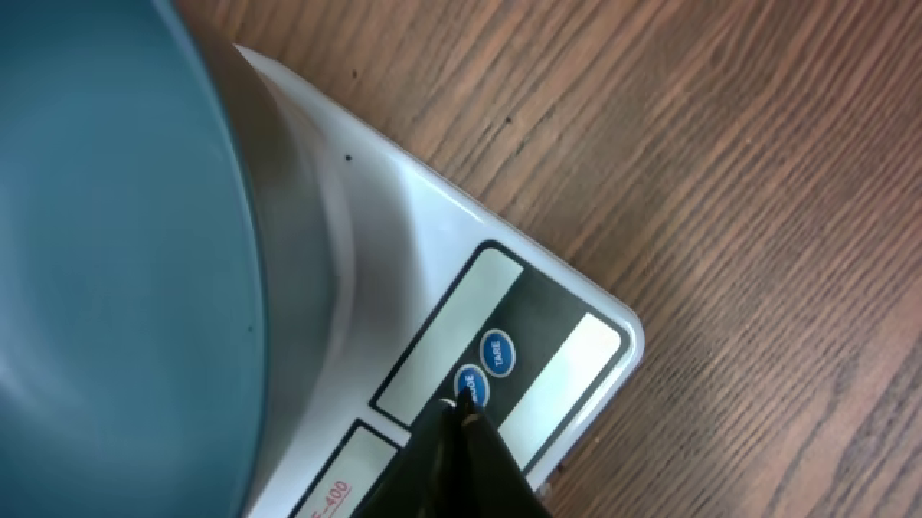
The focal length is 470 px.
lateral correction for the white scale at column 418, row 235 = Left.
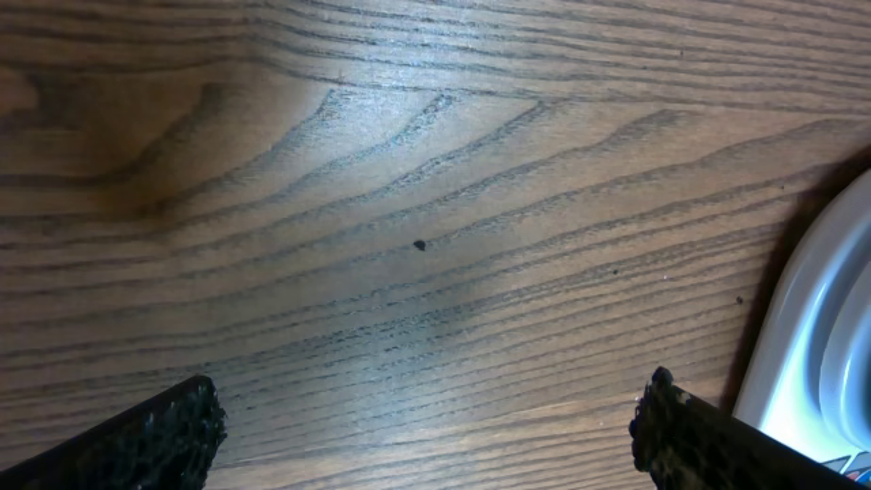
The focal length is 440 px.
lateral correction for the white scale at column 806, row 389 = Right.
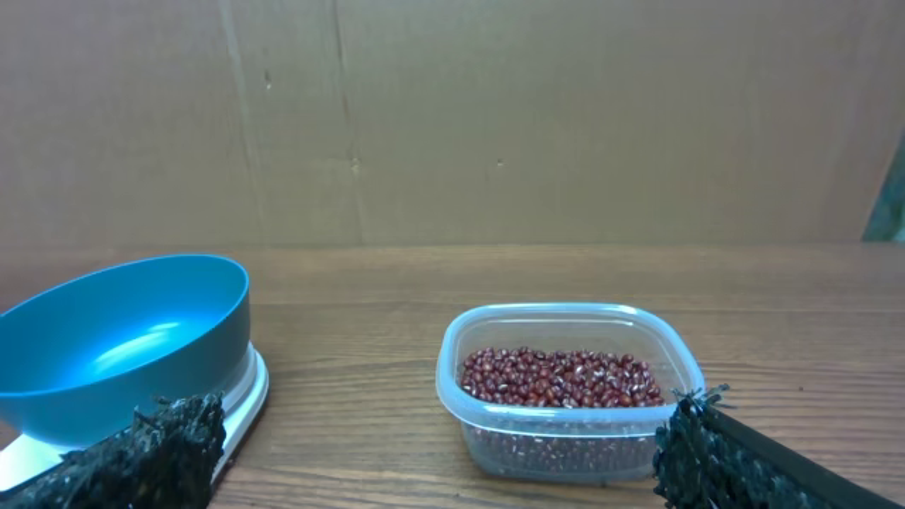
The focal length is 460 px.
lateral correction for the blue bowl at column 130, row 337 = Left.
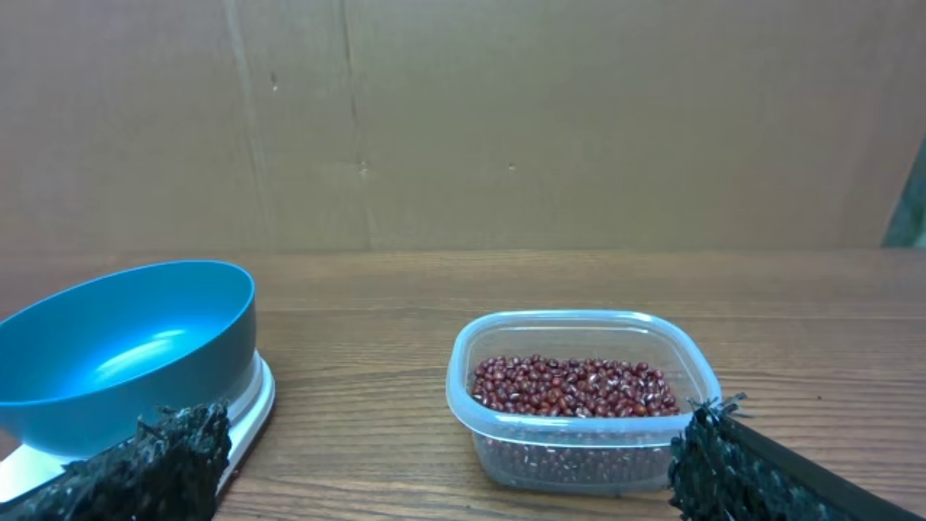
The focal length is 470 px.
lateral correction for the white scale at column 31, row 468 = Left.
